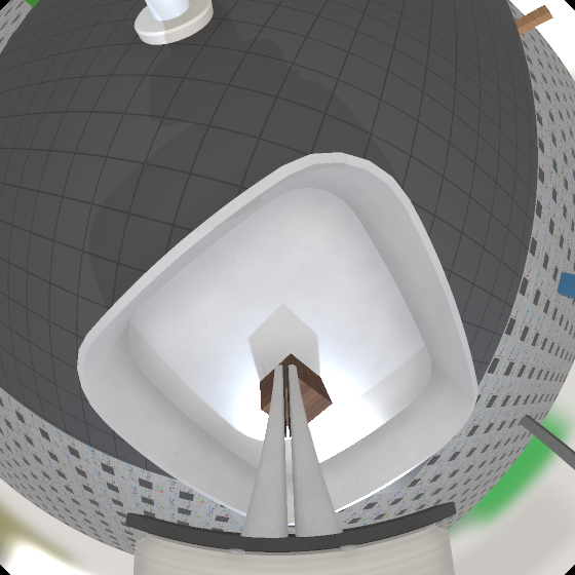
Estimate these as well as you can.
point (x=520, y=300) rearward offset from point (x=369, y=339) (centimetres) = 95.3
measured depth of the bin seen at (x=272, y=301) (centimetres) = 22.1
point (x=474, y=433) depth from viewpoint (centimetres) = 144.9
